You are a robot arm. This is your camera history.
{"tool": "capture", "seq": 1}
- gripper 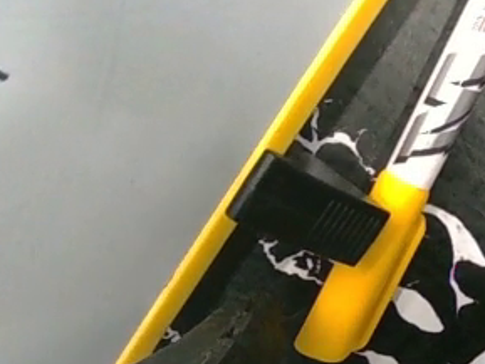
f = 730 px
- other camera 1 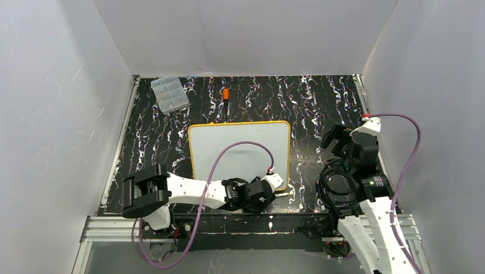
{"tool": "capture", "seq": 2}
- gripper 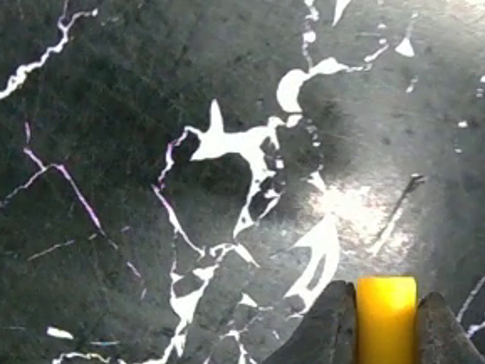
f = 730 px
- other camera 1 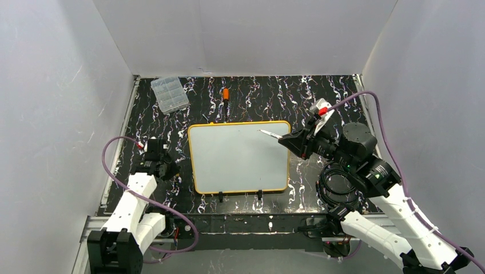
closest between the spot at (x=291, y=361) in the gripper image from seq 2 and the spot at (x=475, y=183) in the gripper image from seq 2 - The spot at (x=291, y=361) in the gripper image from seq 2
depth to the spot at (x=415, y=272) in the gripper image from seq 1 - 15.4cm
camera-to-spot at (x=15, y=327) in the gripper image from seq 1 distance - 12.3cm
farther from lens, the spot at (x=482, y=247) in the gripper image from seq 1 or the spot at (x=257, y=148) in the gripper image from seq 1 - The spot at (x=482, y=247) in the gripper image from seq 1
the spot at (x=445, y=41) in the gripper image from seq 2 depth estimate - 16.9cm
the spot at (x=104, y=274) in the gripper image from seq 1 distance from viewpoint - 12.8cm
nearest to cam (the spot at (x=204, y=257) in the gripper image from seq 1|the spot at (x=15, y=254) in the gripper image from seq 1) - The spot at (x=15, y=254) in the gripper image from seq 1
